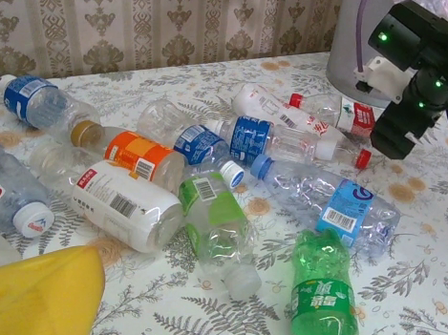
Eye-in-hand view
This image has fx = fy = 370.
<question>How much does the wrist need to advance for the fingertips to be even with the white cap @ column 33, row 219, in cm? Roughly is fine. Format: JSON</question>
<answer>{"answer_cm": 22}</answer>
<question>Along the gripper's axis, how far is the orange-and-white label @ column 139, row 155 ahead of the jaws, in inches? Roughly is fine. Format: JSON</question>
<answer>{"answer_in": 12}</answer>
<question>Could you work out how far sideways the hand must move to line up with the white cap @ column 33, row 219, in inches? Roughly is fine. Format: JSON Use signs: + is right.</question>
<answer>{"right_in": -10}</answer>
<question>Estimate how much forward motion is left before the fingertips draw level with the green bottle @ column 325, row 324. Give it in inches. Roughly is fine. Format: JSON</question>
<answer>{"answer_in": 6}</answer>
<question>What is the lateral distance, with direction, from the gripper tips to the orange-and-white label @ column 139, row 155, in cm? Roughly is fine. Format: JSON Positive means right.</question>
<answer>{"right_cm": -17}</answer>
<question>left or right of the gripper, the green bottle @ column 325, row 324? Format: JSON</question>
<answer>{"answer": "right"}</answer>
